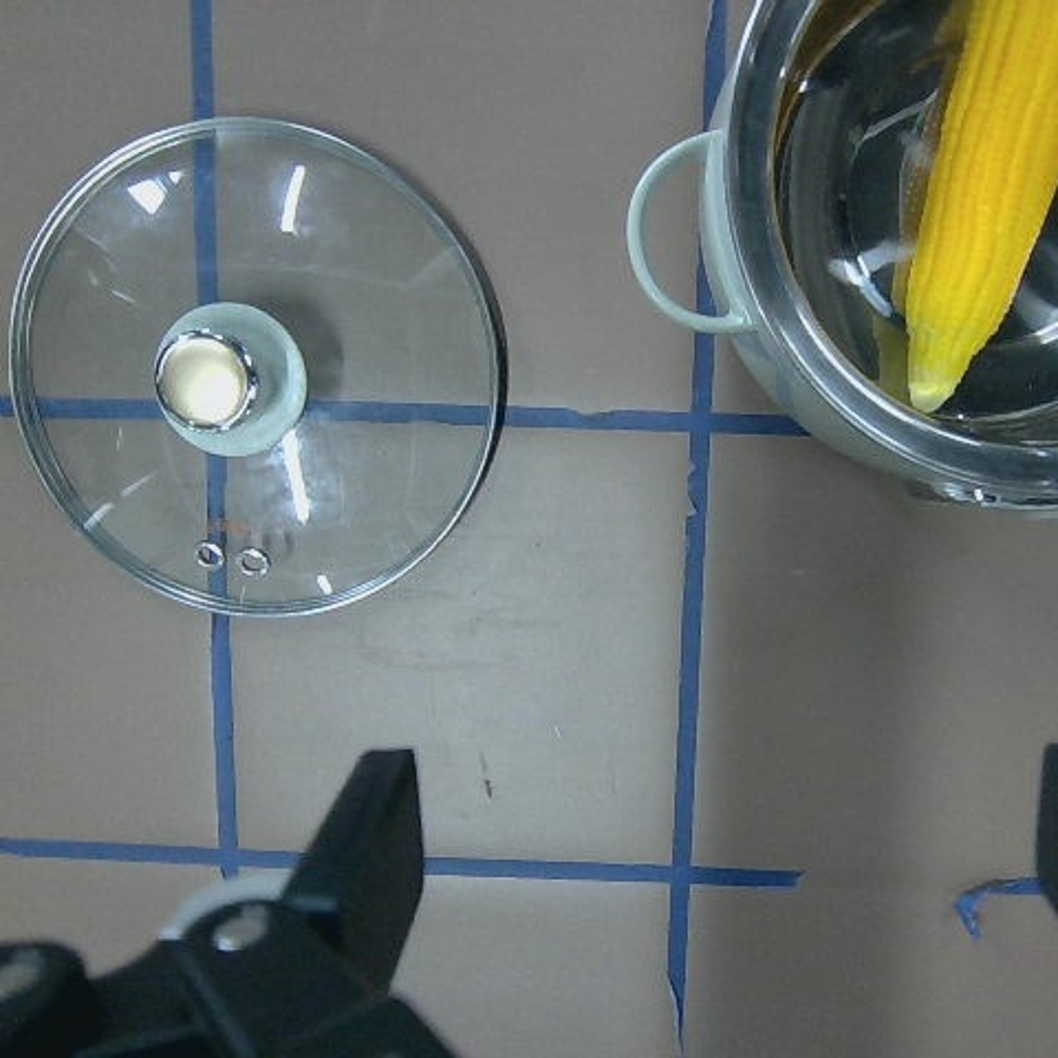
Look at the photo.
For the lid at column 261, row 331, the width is 23.5 cm.
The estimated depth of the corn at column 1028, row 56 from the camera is 39.0 cm.
